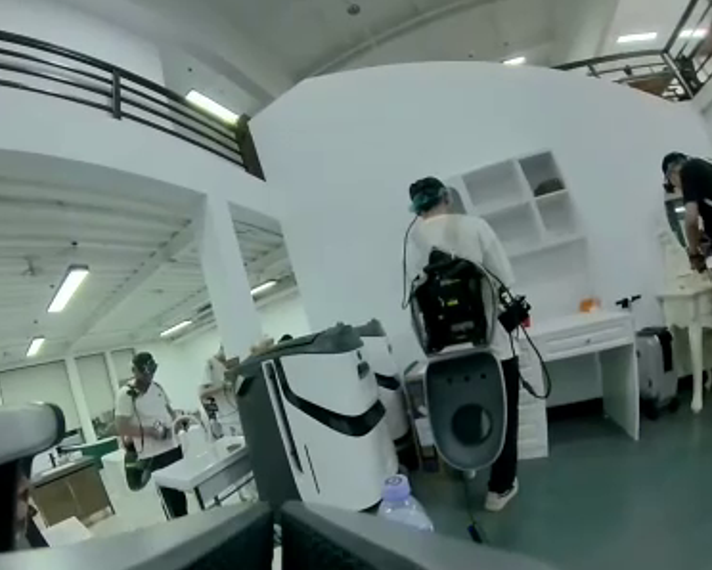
Query: is the surface at (29,389) behind the surface at (171,173) depth-wise
(Y/N)
Result: Y
Query: What is the depth value of the surface at (73,354)? In metres, please. Tell me briefly.
Result: Looks like 3.54 metres.
Query: What's the front-to-back distance from the surface at (108,197) to the surface at (251,121), relative to the camera? In metres, please. Tell me briefly.
Result: Around 1.28 metres deeper.
Query: Is the camera more than 1 metre away from the surface at (115,507)? (Y/N)
Result: Y
